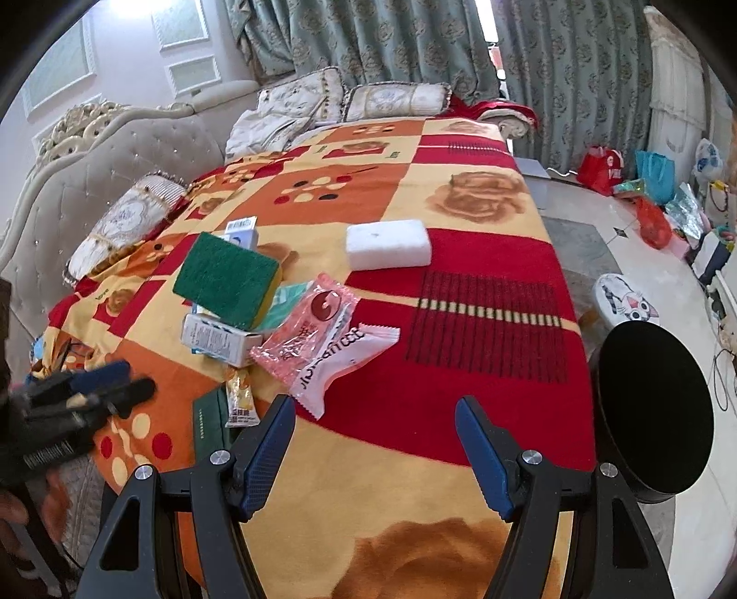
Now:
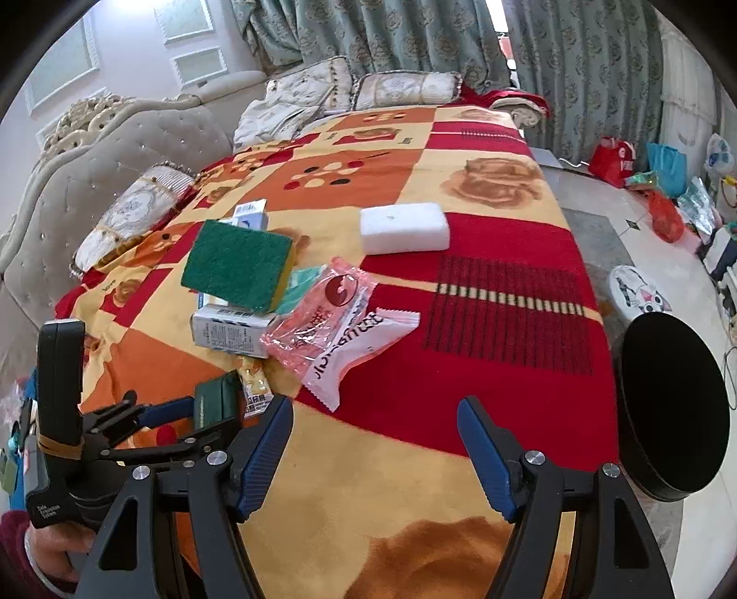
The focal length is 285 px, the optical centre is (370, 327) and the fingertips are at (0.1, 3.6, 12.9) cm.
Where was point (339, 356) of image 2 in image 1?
[323, 368]
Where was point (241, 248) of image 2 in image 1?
[231, 264]
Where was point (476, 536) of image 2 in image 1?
[455, 536]
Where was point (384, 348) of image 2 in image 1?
[366, 360]
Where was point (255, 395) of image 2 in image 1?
[240, 408]
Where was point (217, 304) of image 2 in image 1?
[208, 314]
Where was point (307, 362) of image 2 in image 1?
[294, 373]
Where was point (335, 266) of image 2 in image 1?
[321, 282]
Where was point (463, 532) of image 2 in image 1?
[442, 532]
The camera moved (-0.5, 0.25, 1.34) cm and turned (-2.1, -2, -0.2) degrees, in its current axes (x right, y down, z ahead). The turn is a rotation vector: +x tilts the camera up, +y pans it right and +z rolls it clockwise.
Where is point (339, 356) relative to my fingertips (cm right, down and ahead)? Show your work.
Match in image 1: (323, 368)
Lens distortion: small
With the camera's turn undone = (323, 368) rotated by (2.1, 2, 0.2) degrees = (333, 357)
Parallax in x = 333 - 339 = -6 px, too small to triangulate
Estimated depth ~ 19.0 cm
Right of the camera = (x - centre x) * depth / focal length = (339 - 370) * 19.0 / 285 = -2.1 cm
Down from the camera = (y - centre y) * depth / focal length = (356 - 327) * 19.0 / 285 = 1.9 cm
Offset = (right, down, depth) - fingertips = (-2.1, 1.9, 19.0) - (0.1, 3.6, 12.9) = (-2.2, -1.7, 6.1) cm
Is that point where the fingertips would close? no
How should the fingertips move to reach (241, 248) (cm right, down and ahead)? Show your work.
Match in image 1: (231, 264)
Lens distortion: too large to triangulate
Estimated depth ~ 21.8 cm
Right of the camera ~ -11.0 cm
Down from the camera ~ -6.8 cm
Offset = (right, down, depth) - fingertips = (-11.0, -6.8, 21.8) - (0.1, 3.6, 12.9) = (-11.1, -10.4, 8.9) cm
Is that point where the fingertips would close? no
